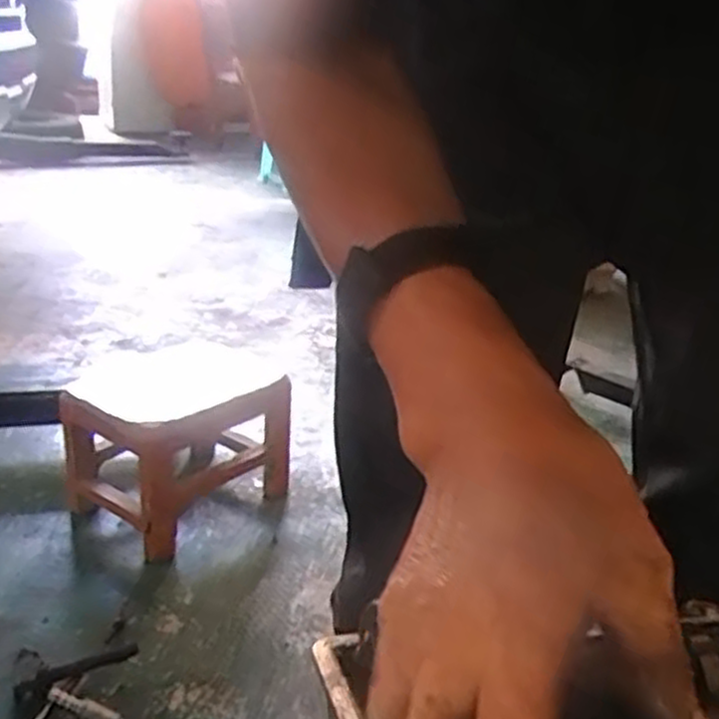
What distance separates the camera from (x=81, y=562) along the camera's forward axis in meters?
1.187

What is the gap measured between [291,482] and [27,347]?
867 mm

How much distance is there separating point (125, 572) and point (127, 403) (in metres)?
0.758

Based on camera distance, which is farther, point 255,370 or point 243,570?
point 255,370

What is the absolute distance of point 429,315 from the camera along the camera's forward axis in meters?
0.293

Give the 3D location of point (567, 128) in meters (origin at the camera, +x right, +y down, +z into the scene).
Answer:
(0.112, -0.124, 0.426)

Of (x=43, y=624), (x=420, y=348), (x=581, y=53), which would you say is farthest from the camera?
(x=43, y=624)

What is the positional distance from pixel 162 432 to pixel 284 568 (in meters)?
0.287

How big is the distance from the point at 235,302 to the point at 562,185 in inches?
92.23

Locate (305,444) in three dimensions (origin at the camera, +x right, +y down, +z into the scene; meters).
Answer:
(-0.108, 0.170, 1.587)

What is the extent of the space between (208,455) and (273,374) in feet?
2.036

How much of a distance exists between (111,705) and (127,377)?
106.7cm

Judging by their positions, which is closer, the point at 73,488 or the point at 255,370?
the point at 73,488

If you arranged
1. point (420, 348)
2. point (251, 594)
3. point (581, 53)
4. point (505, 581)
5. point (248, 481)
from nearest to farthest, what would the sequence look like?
point (505, 581) < point (420, 348) < point (581, 53) < point (251, 594) < point (248, 481)

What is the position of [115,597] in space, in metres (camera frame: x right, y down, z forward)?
(-0.343, 0.334, 1.118)

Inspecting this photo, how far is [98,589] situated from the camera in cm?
113.3

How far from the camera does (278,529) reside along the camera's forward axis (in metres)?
1.335

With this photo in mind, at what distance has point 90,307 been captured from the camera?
2.337 m

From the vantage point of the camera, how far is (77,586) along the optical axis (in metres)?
1.135

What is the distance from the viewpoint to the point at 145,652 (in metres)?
1.028

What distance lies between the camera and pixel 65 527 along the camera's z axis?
126.2 centimetres

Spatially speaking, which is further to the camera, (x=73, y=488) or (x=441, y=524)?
(x=73, y=488)

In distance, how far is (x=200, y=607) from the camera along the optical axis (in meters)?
1.123
